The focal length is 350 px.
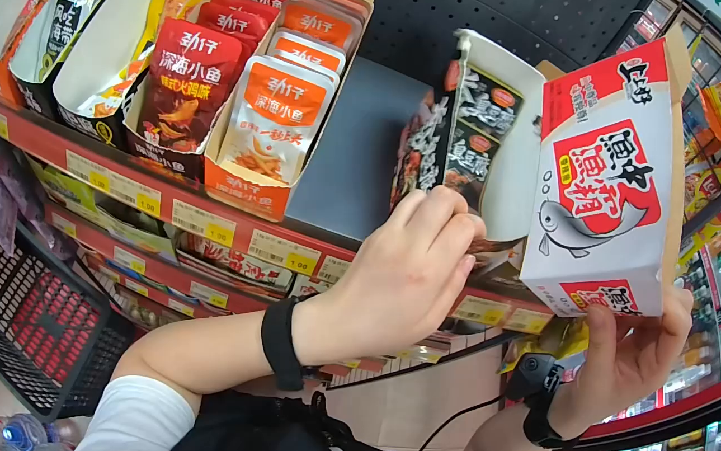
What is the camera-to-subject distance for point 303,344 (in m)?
0.216

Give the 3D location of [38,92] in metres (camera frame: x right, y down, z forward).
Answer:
(-0.288, -0.106, 0.189)

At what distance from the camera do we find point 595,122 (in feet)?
0.621

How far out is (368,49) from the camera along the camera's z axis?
42.7 cm

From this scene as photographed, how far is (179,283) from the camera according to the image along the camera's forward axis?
467 millimetres

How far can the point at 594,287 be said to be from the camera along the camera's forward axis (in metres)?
0.152

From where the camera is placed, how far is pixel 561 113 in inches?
8.65

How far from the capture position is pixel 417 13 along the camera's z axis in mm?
368

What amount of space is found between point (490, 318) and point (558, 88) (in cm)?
23.7

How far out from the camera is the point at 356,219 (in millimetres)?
308

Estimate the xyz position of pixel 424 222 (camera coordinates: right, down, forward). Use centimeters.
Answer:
(3.9, -0.2, 20.8)

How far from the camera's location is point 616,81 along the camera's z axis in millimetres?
184

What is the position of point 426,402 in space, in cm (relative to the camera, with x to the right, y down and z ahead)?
(30.8, 81.7, 140.9)

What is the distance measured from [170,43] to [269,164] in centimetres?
12.7

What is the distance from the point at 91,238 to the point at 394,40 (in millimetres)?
556

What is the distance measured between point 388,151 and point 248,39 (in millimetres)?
180
